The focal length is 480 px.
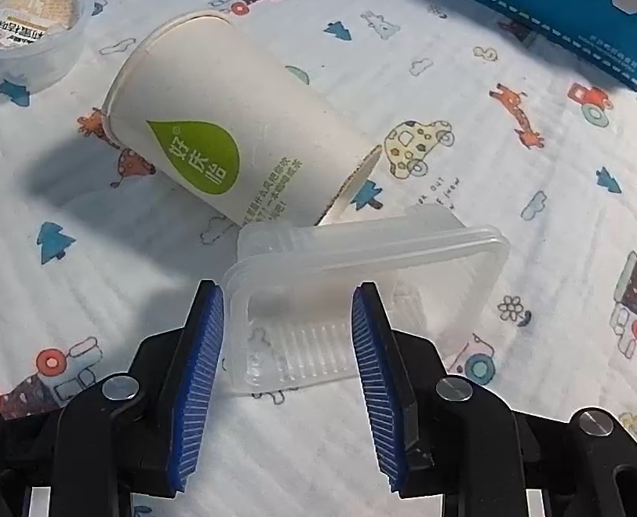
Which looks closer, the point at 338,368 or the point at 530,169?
the point at 338,368

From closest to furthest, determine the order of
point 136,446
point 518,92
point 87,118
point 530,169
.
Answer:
point 136,446 → point 87,118 → point 530,169 → point 518,92

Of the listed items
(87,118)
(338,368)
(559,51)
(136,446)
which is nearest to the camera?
(136,446)

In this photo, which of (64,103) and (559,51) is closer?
(64,103)

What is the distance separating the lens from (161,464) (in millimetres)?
68

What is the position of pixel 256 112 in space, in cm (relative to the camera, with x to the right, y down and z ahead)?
(-2.0, -4.7, 14.9)

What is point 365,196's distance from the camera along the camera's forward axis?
0.690 ft

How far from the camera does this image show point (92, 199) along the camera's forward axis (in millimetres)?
184

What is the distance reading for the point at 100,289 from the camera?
6.58 inches

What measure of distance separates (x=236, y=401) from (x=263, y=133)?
0.090 metres

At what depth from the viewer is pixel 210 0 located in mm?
263

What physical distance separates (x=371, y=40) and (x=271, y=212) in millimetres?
172

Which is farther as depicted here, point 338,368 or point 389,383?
point 338,368

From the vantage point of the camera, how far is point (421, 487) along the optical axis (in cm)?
7.2

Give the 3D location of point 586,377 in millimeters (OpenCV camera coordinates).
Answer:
(113, 55, 180)

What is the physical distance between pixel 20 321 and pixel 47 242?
0.115ft

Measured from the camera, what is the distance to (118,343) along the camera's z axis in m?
0.160

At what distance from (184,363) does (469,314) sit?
0.114m

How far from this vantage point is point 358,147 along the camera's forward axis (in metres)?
0.155

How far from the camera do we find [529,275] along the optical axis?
0.202 metres

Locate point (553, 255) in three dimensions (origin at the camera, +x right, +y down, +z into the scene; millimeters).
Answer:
(110, 2, 209)

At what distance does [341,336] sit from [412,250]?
5.2 centimetres

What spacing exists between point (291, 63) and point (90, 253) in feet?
0.480
